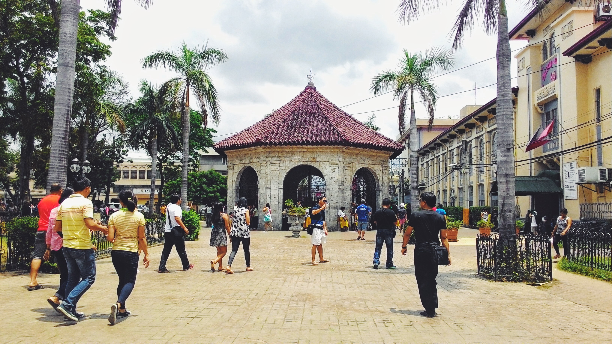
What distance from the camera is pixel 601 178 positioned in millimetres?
19766

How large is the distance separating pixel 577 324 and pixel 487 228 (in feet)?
49.1

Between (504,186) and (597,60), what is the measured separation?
15.1 m

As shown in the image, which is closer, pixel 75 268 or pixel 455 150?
pixel 75 268

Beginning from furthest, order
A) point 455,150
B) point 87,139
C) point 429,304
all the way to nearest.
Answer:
point 455,150
point 87,139
point 429,304

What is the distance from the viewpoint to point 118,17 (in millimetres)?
11953

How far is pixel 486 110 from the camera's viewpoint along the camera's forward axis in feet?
104

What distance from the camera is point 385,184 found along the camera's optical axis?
27672mm

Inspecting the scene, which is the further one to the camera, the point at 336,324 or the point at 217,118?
the point at 217,118

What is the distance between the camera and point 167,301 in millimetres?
7336

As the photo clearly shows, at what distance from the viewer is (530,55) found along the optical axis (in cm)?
2631

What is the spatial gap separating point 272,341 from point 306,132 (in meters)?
21.8

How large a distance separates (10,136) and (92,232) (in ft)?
74.2

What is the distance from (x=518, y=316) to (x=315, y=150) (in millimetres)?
19670

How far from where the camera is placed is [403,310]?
6859 millimetres

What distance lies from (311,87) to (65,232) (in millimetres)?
27198

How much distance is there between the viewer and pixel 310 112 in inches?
1153

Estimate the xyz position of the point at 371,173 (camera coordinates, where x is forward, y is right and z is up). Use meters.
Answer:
(27.50, 4.10, -0.06)

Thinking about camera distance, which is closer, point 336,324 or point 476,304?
point 336,324

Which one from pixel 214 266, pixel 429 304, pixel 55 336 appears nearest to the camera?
pixel 55 336

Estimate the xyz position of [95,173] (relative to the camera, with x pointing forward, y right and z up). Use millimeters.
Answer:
(42250, -20161, -99)

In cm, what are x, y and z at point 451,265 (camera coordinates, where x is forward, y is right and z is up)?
(1219, 401, -258)

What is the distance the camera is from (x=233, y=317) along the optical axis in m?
6.29
